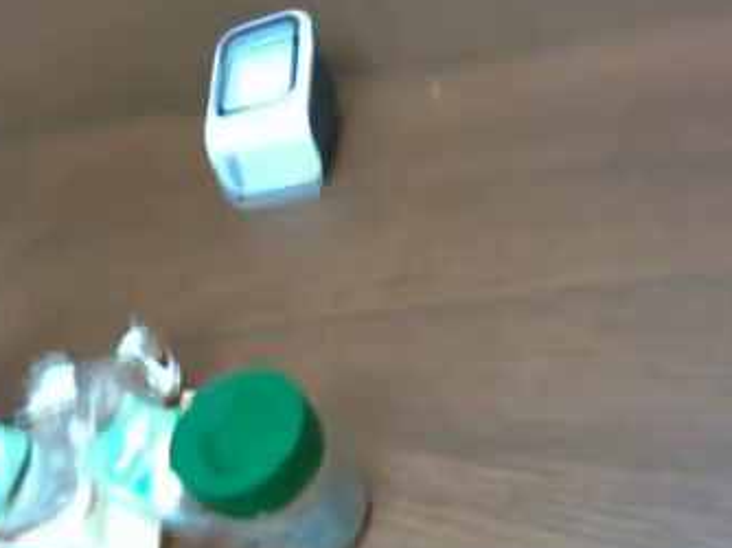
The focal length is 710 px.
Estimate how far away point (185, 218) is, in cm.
60.5
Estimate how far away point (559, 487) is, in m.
0.32
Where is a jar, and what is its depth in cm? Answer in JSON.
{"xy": [279, 496], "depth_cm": 29.3}
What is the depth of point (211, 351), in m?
0.48
